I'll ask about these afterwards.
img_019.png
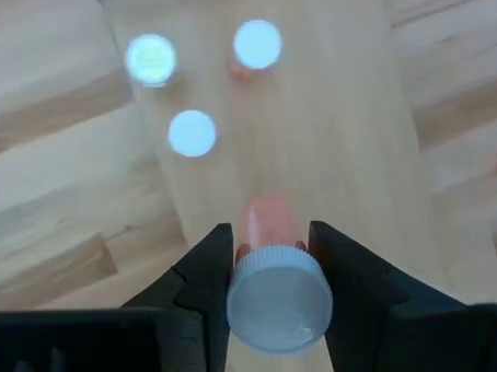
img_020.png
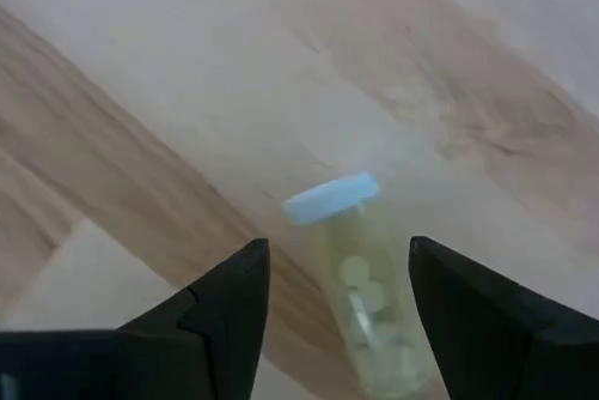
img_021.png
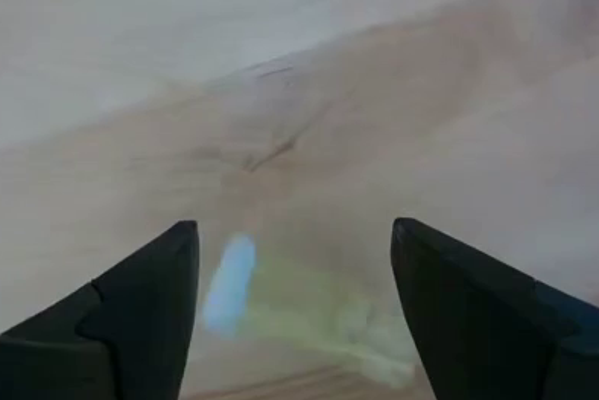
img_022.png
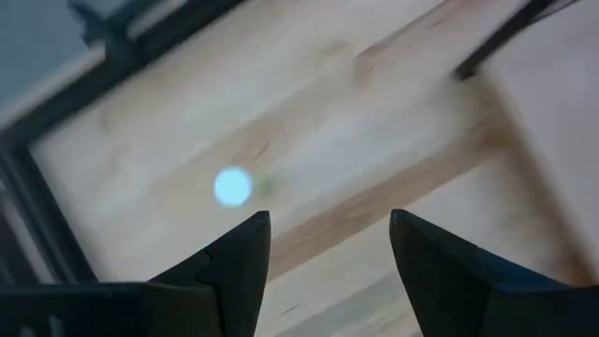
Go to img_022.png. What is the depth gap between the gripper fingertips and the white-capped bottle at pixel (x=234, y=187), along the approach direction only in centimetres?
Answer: 8.9 centimetres
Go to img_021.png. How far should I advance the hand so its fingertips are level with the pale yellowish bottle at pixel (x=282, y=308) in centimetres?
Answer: 4.0 centimetres
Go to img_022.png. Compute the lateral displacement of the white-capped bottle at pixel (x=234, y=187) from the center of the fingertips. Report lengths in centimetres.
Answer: Left by 5.6 centimetres
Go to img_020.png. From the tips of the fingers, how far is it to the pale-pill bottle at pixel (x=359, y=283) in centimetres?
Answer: 2.3 centimetres
